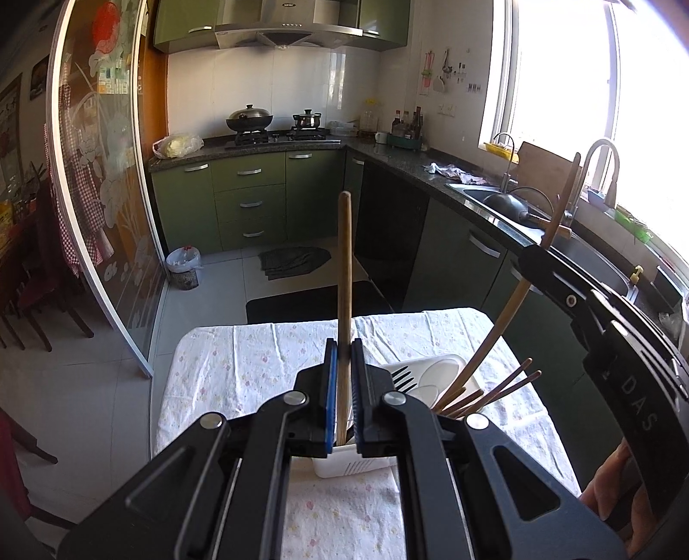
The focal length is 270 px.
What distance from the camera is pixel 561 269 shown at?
91 mm

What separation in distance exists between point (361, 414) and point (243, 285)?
1.67 metres

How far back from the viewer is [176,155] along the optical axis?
125.8 centimetres

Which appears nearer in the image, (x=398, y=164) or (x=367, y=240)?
(x=398, y=164)

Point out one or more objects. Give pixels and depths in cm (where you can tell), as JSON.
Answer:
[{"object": "pan", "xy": [513, 204], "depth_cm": 81.2}, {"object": "black fork", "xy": [403, 378], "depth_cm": 20.7}, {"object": "white flowered cloth", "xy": [240, 365], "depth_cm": 37.1}, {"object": "wooden stick-like utensil", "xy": [344, 280]}, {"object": "glass sliding door", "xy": [99, 194]}, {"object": "white utensil holder", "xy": [353, 463], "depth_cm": 20.2}]

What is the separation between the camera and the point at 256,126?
58.25 inches

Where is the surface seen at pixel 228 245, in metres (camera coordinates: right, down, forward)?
(-0.803, -0.259, 1.742)

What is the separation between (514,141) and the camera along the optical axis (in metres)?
1.11

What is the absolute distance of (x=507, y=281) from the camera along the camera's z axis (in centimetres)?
67.6

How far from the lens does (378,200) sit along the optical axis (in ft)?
4.44

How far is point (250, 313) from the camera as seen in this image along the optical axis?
143.1 cm

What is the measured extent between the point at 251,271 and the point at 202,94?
1.45m

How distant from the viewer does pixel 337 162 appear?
64.61 inches

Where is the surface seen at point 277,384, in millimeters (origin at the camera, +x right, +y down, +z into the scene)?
(-92, 146, 352)

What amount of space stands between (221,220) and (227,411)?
1.56 meters

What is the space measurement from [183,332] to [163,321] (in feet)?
0.61

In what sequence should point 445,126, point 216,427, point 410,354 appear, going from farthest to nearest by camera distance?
point 445,126 > point 410,354 > point 216,427
